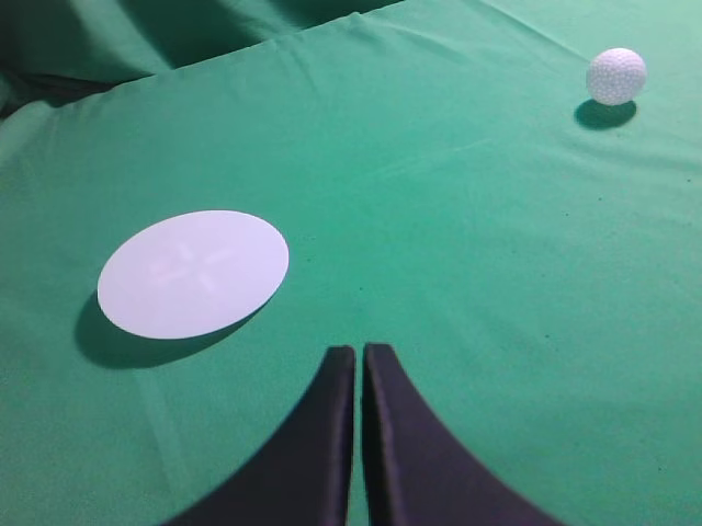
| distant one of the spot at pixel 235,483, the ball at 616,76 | ball at 616,76 |
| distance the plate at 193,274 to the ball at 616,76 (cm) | 32 |
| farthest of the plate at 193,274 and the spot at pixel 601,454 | plate at 193,274 |
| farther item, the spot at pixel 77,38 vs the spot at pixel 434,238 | spot at pixel 77,38 |
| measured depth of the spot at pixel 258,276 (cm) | 33 |
